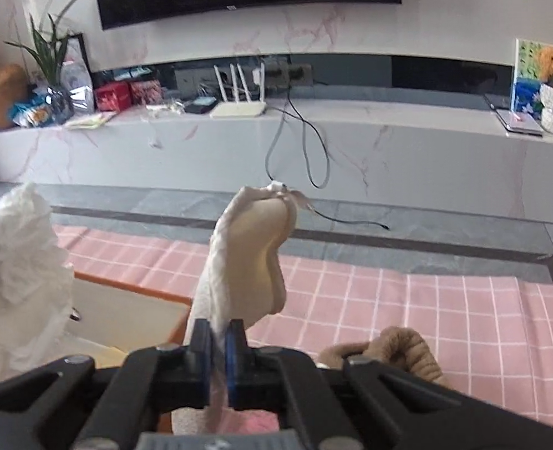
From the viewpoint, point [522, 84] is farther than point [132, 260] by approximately 70 centimeters.
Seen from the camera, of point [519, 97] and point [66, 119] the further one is point [66, 119].
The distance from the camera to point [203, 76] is 167 centimeters.
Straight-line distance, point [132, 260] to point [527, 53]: 149 centimeters.
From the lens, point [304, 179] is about 152 centimeters away.
